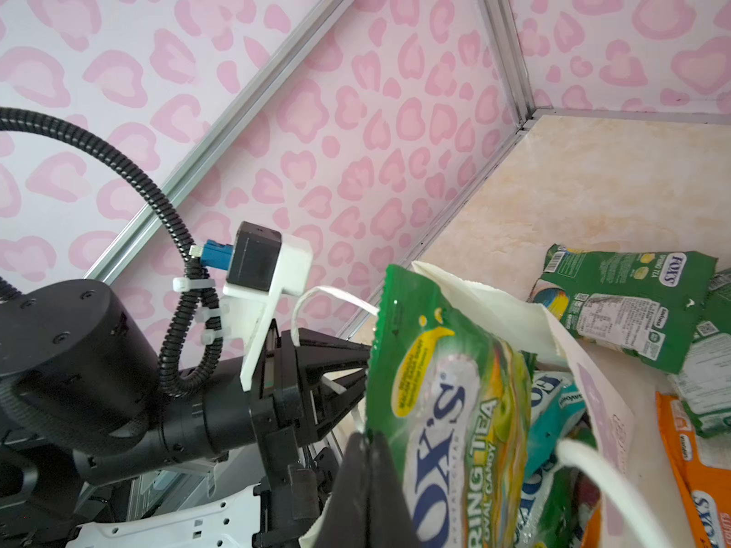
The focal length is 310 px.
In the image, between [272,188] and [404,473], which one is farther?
[272,188]

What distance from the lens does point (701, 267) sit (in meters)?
0.333

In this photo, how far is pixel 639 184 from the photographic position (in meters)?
0.446

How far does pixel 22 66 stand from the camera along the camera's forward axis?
354 mm

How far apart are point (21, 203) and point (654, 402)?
786mm

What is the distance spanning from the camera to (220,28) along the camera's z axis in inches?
16.48

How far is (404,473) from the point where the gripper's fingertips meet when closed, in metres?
0.015

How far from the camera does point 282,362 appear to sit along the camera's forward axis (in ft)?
0.656

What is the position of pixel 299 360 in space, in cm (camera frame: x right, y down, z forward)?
(-4.4, 5.4, 20.3)

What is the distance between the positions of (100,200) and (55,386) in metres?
0.411

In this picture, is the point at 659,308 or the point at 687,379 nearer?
the point at 687,379

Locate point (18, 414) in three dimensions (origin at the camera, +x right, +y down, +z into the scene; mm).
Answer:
(-152, 57, 133)

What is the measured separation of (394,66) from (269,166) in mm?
276

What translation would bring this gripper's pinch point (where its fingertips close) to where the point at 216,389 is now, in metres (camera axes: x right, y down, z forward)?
(-0.095, 0.019, 0.102)

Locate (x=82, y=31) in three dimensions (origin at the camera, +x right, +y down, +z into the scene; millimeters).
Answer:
(-337, -270, 364)

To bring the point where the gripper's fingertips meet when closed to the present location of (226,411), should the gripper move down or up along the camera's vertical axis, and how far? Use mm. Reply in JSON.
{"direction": "down", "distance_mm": 30}

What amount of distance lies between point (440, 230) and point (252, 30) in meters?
0.455

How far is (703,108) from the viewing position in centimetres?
45.5

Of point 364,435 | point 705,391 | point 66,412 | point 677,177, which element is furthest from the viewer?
point 677,177

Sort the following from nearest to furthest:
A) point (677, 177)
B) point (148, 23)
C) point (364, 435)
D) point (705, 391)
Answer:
point (364, 435), point (705, 391), point (148, 23), point (677, 177)

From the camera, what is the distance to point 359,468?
2.99 inches

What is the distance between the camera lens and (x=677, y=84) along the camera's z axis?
457 mm

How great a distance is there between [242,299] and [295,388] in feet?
0.196

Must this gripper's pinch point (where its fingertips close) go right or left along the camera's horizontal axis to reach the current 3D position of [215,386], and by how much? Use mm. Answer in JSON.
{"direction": "left", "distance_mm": 96}

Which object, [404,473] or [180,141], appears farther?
[180,141]

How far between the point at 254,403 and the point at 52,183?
17.95 inches

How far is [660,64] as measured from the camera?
45.6 cm
